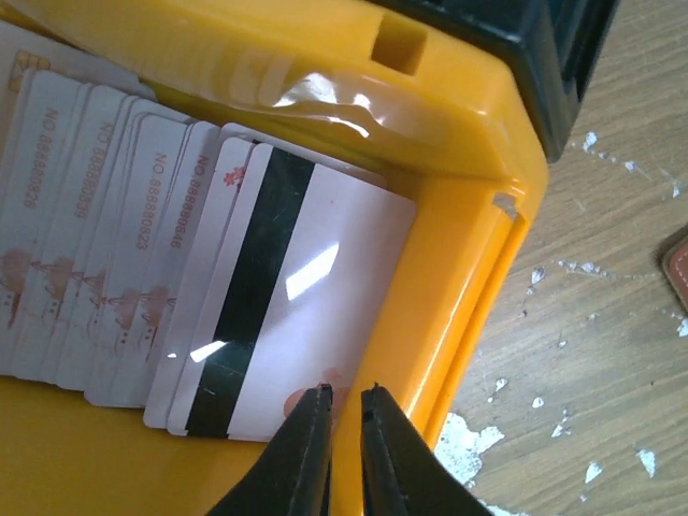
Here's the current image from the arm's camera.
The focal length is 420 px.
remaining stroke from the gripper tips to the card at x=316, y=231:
4.2 cm
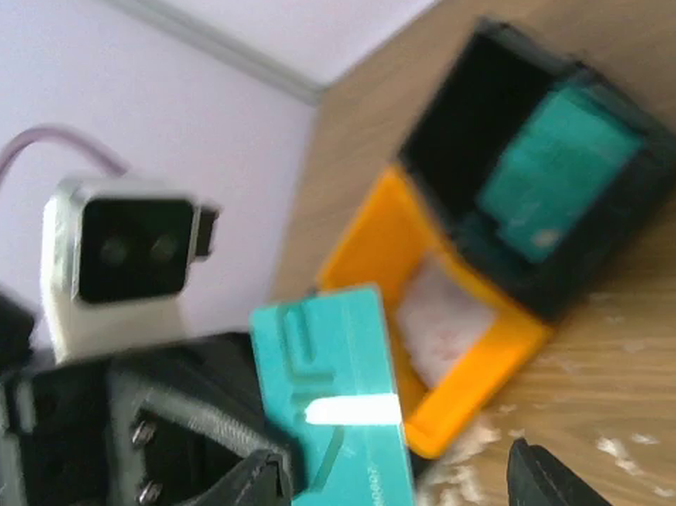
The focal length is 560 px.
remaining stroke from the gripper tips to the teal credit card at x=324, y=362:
5.7 cm
